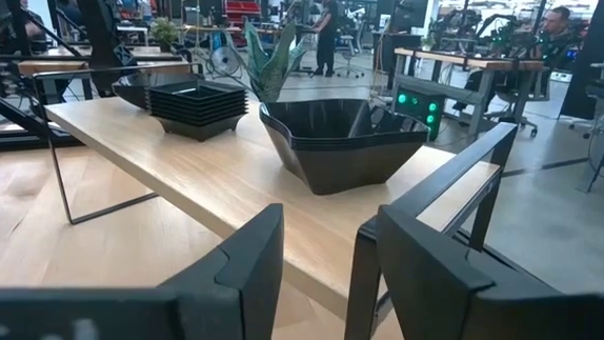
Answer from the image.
closer to camera: pixel (214, 336) or pixel (326, 171)? Return JSON. Answer: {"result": "pixel (214, 336)"}
closer to camera: pixel (454, 18) or pixel (461, 302)? Return JSON. Answer: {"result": "pixel (461, 302)"}
closer to camera: pixel (255, 311) or pixel (111, 212)? Return JSON. Answer: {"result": "pixel (255, 311)"}
What's the camera's distance to pixel (81, 199)? (in centimetres) Return JSON. Answer: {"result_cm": 43.7}
